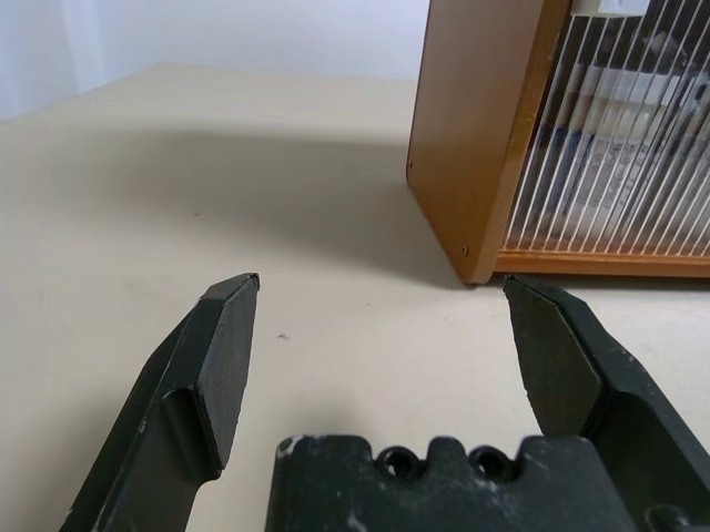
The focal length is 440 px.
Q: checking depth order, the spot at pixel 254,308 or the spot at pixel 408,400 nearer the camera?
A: Pretty sure it's the spot at pixel 254,308.
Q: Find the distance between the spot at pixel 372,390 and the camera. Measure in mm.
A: 157 millimetres from the camera.
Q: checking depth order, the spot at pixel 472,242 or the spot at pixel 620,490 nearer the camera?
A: I'd say the spot at pixel 620,490.
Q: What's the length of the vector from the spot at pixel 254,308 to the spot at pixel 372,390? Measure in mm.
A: 68 millimetres
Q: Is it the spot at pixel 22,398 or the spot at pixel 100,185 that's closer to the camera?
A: The spot at pixel 22,398 is the nearer one.
